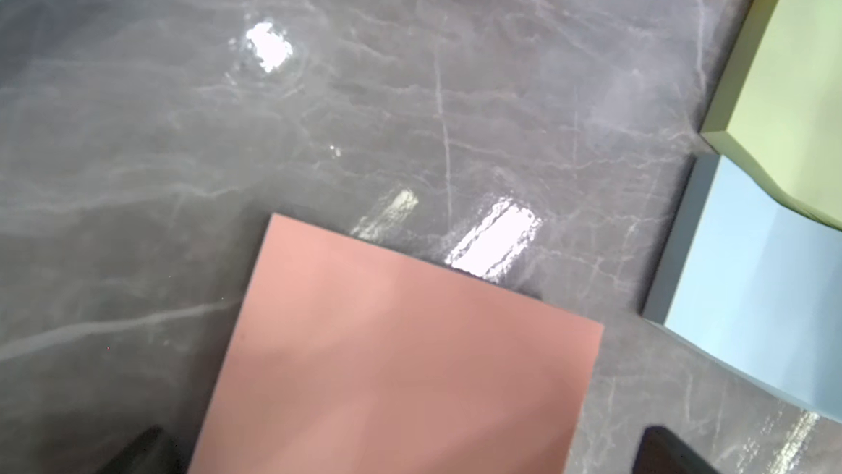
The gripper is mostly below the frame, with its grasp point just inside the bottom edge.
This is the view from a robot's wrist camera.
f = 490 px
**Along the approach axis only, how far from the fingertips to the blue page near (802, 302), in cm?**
5.8 cm

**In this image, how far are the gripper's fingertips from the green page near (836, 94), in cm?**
17.7 cm

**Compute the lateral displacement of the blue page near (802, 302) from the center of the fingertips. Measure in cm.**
Right: 12.5 cm

